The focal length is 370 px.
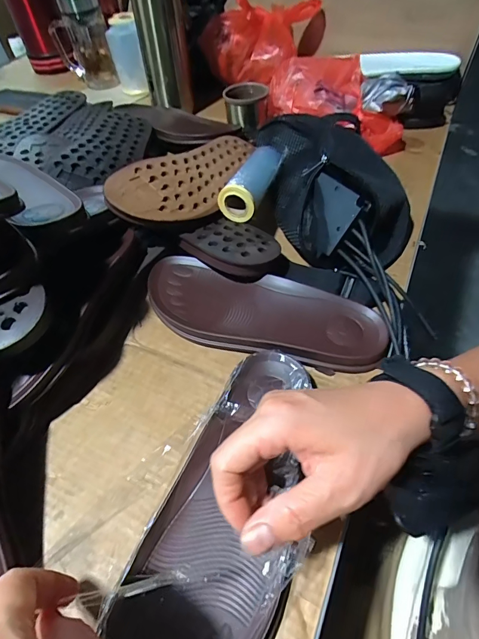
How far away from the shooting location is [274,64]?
2.149 ft

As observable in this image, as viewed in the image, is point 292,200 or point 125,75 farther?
point 125,75

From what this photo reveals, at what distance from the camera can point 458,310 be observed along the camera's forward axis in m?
1.346

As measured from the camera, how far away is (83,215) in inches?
14.18

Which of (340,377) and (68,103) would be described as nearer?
(340,377)

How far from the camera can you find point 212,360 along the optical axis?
0.358 m

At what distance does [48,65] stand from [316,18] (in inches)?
23.13

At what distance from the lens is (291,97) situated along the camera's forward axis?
0.573m

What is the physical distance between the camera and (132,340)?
0.378m

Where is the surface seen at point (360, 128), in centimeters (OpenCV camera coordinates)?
(17.7, -28.1, 54.8)

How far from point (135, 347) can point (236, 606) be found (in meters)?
0.229

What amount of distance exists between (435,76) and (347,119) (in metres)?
0.253

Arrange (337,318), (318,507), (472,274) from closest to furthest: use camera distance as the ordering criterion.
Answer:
1. (318,507)
2. (337,318)
3. (472,274)

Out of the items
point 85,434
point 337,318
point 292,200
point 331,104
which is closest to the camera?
point 85,434

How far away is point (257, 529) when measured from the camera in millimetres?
185

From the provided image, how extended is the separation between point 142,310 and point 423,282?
3.978 feet

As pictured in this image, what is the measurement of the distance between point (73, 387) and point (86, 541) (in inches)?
4.92

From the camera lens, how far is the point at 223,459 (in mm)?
209

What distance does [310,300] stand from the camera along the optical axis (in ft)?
1.225

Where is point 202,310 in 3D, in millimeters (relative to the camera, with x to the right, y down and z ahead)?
(-37, -9, 381)

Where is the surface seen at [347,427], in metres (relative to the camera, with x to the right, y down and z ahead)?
(0.058, 0.058, 0.201)

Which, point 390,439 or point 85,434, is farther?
point 85,434

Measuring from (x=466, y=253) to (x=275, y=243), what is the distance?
4.708 feet
